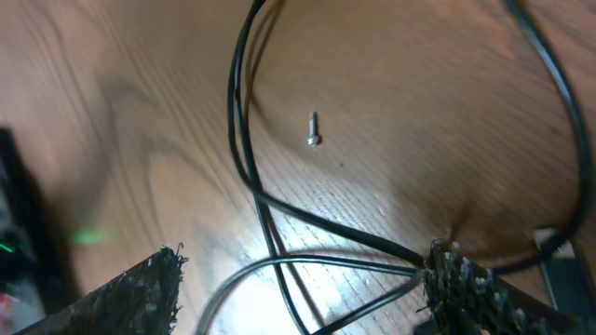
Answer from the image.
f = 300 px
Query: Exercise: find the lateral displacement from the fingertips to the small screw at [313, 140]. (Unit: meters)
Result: 0.011 meters right
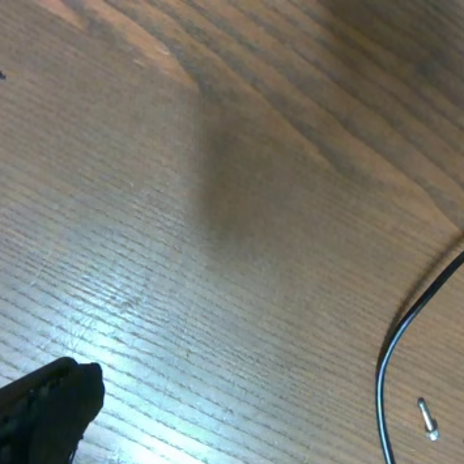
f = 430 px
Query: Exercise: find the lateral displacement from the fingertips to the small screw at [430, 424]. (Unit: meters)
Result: 0.079 meters right
